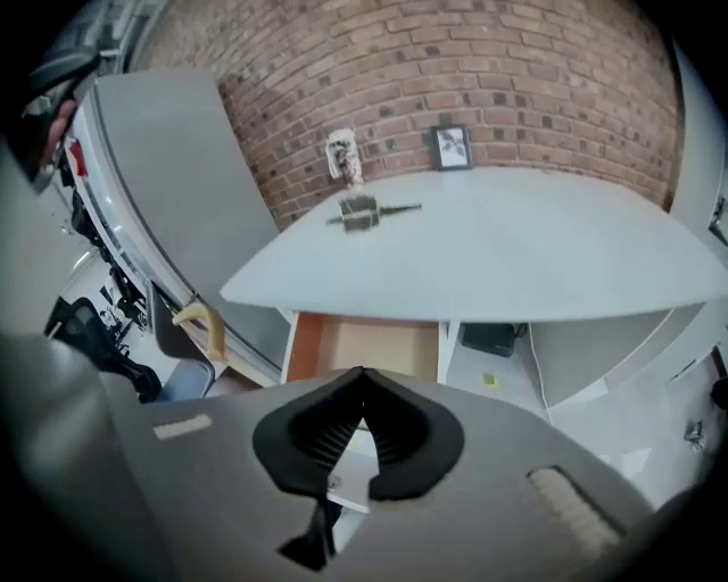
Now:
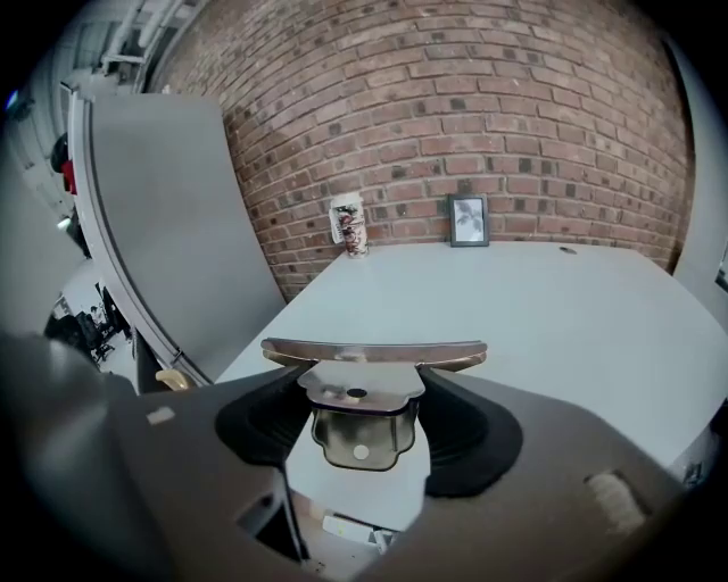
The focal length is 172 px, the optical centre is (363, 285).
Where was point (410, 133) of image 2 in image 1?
[392, 77]
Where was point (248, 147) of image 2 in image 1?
[244, 108]
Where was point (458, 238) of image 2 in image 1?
[444, 163]
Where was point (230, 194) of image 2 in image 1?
[231, 151]
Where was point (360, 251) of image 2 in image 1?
[356, 181]
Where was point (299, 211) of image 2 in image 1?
[297, 159]
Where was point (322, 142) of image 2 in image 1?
[314, 93]
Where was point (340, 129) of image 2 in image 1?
[329, 80]
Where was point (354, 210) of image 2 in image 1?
[348, 144]
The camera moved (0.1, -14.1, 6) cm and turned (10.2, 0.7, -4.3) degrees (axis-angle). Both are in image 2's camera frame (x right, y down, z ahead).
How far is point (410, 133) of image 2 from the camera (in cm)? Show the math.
In image 1: (392, 77)
Lens distortion: too large to triangulate
Estimated depth ≈ 36.7 cm
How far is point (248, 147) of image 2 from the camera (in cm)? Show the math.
In image 1: (244, 108)
Lens distortion: too large to triangulate
Estimated depth ≈ 49.0 cm
